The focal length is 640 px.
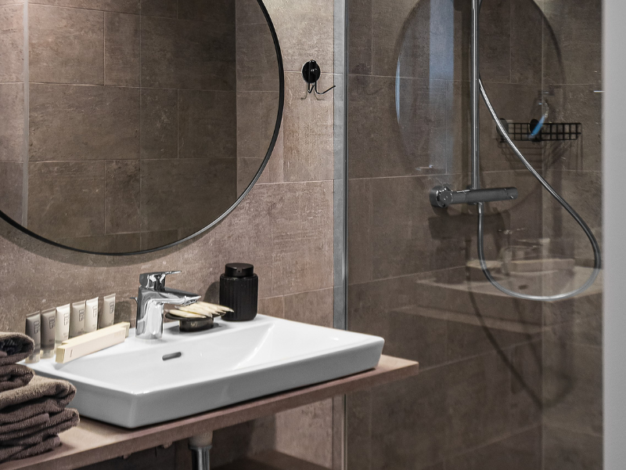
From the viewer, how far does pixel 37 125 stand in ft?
4.58

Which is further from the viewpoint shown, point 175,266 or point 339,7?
point 339,7

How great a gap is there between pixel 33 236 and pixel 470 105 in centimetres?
112

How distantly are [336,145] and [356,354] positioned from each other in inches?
33.6

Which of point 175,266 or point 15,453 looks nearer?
point 15,453

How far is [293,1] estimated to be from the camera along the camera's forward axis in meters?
1.92

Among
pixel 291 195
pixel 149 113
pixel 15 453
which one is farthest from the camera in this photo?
pixel 291 195

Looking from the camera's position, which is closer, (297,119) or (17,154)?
(17,154)

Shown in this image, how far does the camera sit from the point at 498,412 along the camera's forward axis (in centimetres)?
167

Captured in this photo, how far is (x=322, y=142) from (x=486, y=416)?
94 cm

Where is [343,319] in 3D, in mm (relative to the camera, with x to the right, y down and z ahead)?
(99, 276, 2115)

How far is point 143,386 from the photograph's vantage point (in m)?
1.18

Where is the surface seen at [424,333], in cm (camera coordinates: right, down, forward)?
(33, 29, 188)

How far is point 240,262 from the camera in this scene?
6.01ft

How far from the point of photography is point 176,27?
5.36 feet

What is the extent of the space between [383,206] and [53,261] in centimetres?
97

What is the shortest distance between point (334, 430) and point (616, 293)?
202 centimetres

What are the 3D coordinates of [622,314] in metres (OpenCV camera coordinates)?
(0.10, 0.03, 0.21)

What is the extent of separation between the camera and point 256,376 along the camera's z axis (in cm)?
124

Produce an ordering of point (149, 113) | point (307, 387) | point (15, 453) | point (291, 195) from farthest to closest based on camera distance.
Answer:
point (291, 195) → point (149, 113) → point (307, 387) → point (15, 453)

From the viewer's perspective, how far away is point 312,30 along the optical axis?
1980 millimetres

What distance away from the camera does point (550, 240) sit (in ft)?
5.00

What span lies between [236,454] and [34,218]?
0.90 m
